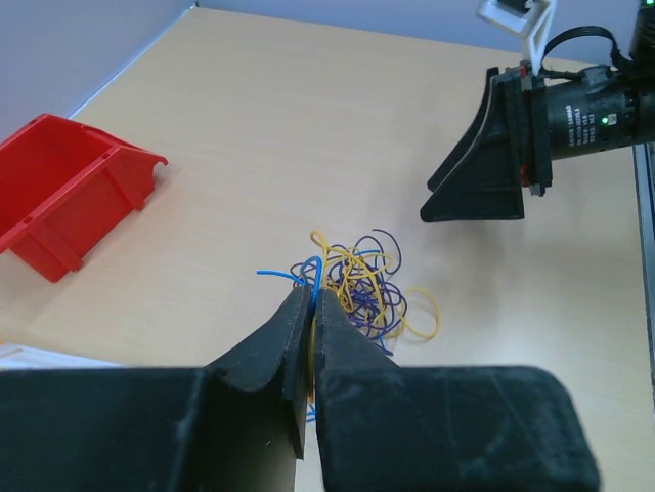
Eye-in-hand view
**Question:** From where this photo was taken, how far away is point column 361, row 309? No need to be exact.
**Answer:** 14 inches from the camera.

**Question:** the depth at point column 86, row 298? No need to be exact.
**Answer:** Looks like 15 inches.

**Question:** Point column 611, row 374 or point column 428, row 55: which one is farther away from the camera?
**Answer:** Looks like point column 428, row 55.

